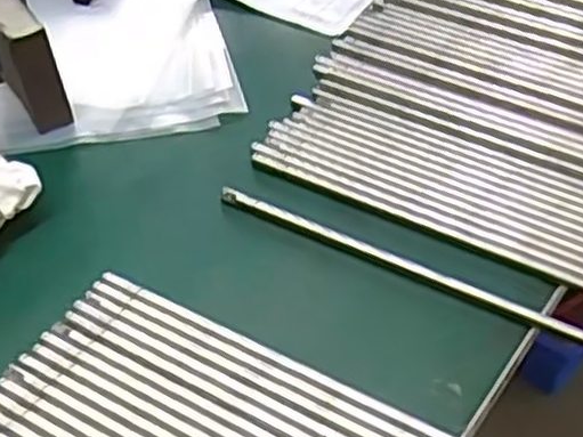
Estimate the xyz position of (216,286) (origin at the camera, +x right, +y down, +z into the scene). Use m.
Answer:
(-0.041, 0.038, 0.470)

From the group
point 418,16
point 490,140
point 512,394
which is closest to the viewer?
point 490,140

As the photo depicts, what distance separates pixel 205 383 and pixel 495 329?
6.06 inches

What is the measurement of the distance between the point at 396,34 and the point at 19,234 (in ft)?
0.942

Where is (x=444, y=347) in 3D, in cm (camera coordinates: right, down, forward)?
(8.0, 6.8, 44.6)

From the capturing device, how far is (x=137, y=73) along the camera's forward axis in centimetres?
60.5

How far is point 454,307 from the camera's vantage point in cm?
46.0

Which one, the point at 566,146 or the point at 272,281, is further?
the point at 566,146

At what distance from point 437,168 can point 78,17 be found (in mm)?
301

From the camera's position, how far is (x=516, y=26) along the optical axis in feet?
1.938

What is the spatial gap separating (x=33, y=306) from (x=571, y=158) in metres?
0.333

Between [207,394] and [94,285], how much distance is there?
9.4cm

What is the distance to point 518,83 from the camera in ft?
1.884

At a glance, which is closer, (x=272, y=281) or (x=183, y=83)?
(x=272, y=281)

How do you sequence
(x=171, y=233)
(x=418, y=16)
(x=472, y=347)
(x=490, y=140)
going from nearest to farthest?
1. (x=472, y=347)
2. (x=171, y=233)
3. (x=490, y=140)
4. (x=418, y=16)

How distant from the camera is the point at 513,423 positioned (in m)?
1.148

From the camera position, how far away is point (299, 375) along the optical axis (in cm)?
42.6

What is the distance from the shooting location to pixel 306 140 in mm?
552

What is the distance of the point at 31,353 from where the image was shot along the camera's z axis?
1.429 feet

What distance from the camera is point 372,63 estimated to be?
59.5cm

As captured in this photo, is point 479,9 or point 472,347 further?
point 479,9

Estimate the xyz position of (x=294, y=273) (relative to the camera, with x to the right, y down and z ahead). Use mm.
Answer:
(2, 30, 476)

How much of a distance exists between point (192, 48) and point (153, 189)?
15.0cm
